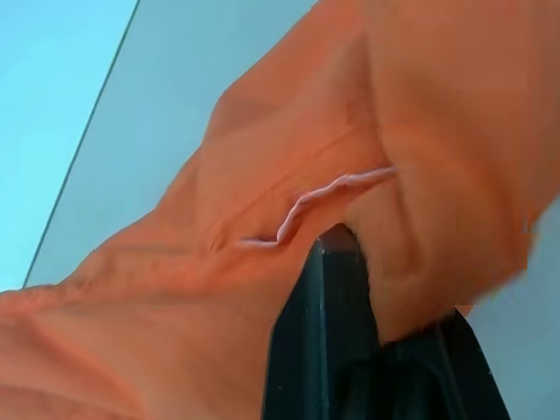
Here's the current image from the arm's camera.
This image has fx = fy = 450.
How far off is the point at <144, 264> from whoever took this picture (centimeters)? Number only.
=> 16.4
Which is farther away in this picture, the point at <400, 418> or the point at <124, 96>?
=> point at <124, 96>
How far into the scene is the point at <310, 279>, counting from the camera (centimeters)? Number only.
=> 7.1
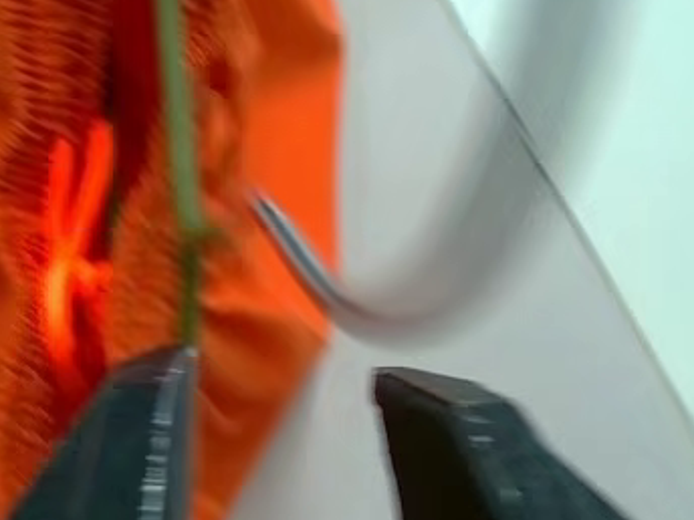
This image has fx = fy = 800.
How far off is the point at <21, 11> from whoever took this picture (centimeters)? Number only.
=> 13.4
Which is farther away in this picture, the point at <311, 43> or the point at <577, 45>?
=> point at <577, 45>
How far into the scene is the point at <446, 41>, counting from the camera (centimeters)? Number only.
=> 38.4
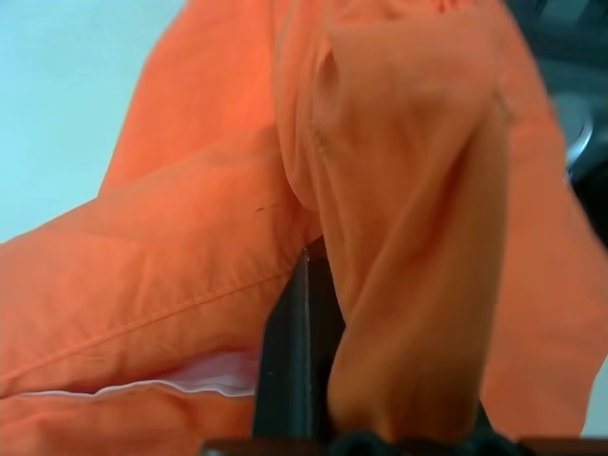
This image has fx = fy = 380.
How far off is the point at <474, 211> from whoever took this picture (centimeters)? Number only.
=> 8.3
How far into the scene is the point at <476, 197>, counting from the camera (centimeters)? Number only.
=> 8.4
